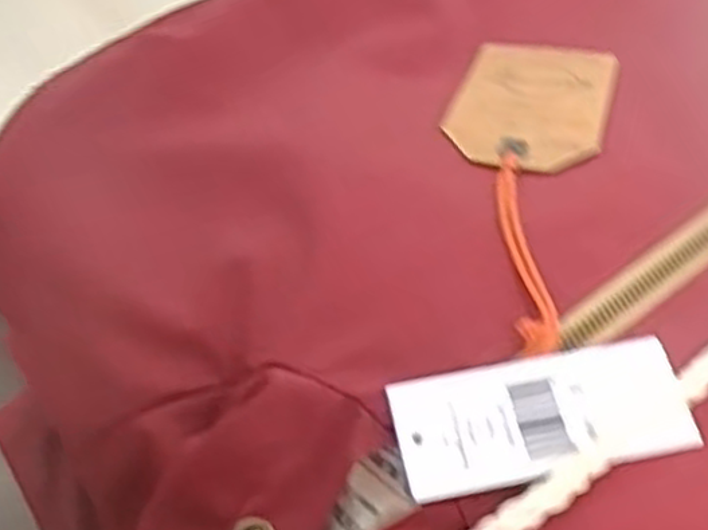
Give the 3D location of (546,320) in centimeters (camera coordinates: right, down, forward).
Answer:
(5.8, 1.7, 28.4)

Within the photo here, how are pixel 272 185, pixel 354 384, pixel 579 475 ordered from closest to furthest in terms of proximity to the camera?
pixel 579 475 → pixel 354 384 → pixel 272 185

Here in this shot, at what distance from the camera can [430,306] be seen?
29.6cm

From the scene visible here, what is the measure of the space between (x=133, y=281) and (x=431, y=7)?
0.192 m

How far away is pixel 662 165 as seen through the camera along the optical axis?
1.121 feet

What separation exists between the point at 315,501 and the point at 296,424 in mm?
23

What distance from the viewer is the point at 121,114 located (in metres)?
0.394

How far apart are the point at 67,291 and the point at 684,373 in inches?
8.88

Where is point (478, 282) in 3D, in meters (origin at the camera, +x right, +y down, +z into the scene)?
(0.040, 0.006, 0.298)

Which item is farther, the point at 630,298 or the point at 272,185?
the point at 272,185

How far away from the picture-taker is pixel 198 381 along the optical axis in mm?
313

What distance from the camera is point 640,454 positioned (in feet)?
0.854

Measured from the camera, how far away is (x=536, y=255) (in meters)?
0.303

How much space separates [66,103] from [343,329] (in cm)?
19.2

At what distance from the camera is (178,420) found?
0.314 meters

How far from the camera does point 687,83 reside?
383mm

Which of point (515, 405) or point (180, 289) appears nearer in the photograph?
point (515, 405)

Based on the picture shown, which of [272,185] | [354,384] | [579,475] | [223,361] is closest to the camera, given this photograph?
[579,475]

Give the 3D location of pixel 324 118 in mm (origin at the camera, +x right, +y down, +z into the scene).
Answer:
(-12, -58, 360)

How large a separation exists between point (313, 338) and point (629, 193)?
0.409ft

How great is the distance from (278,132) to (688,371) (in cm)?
17.6

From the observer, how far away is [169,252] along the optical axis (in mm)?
339

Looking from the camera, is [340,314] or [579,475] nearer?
[579,475]
